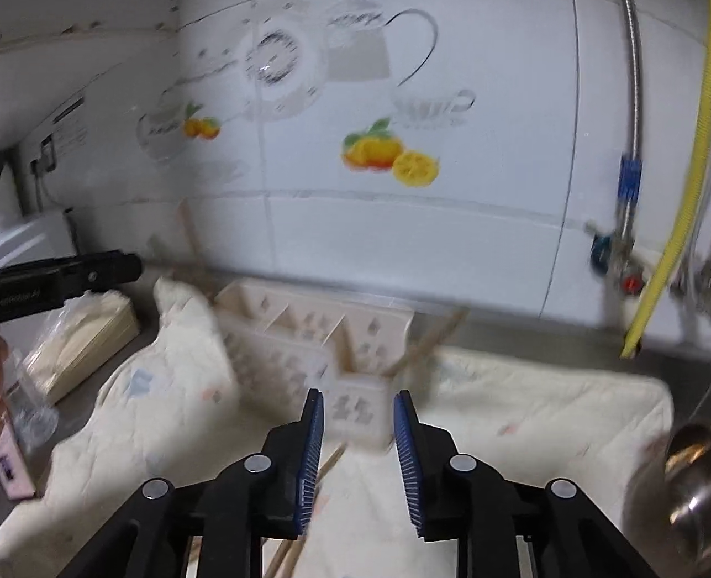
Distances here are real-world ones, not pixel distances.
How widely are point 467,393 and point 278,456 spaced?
331 mm

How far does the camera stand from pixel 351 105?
0.309 m

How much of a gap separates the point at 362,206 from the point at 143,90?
0.381 m

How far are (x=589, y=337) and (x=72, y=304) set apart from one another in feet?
2.414

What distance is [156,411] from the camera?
364 mm

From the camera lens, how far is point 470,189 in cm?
31.2

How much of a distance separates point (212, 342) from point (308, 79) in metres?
0.374

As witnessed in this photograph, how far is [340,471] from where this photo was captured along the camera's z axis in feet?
1.005

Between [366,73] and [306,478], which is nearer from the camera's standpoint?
[306,478]

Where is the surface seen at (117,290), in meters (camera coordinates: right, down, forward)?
(-0.482, -0.007, 0.568)

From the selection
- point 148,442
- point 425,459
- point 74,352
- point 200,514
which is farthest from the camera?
point 74,352

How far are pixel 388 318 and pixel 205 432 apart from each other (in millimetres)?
252

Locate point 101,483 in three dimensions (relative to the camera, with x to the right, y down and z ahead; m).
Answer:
(-0.293, 0.216, 0.259)

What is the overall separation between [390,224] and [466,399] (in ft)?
0.712

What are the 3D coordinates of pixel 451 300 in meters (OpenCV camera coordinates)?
(0.108, 0.012, 0.375)

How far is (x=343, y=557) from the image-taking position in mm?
224

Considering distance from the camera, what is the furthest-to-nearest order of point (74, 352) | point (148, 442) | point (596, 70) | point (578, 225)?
point (74, 352) > point (148, 442) > point (578, 225) > point (596, 70)

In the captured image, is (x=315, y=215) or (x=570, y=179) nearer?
(x=570, y=179)

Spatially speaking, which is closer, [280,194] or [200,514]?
[200,514]

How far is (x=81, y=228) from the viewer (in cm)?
57.5

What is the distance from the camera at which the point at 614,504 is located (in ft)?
0.731

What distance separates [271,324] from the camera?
1.176 ft

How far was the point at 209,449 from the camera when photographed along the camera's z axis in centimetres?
32.4
